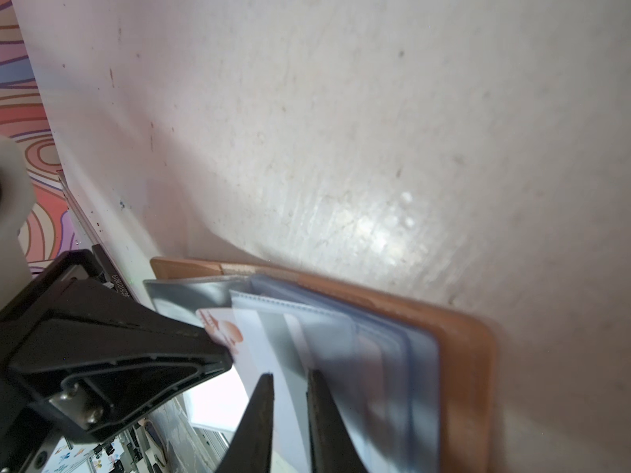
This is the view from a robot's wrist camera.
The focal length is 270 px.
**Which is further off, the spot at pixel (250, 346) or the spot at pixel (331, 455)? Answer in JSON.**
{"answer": "spot at pixel (250, 346)"}

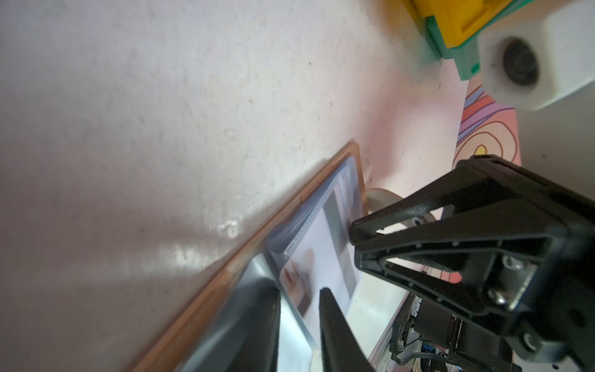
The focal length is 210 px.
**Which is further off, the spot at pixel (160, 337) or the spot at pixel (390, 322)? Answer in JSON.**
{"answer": "spot at pixel (390, 322)"}

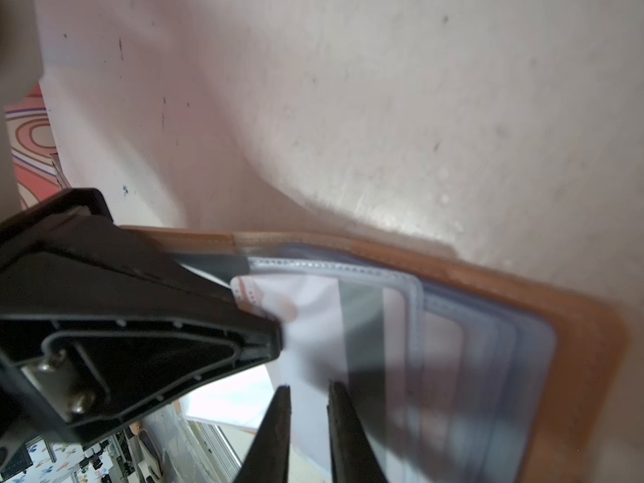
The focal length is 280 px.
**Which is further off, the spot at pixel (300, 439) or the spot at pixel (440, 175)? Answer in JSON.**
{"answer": "spot at pixel (300, 439)"}

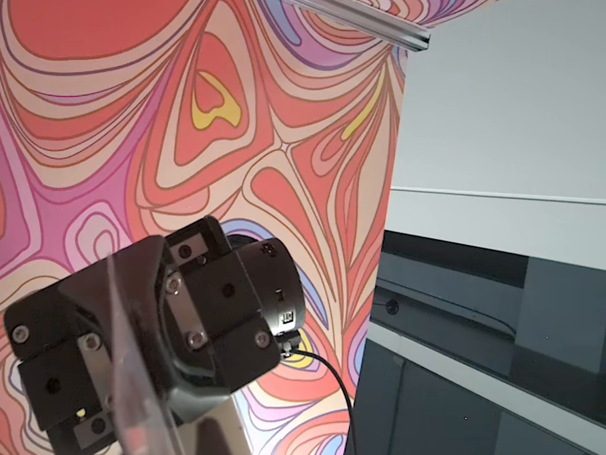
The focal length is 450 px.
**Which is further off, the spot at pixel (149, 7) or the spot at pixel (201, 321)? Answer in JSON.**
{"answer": "spot at pixel (149, 7)"}

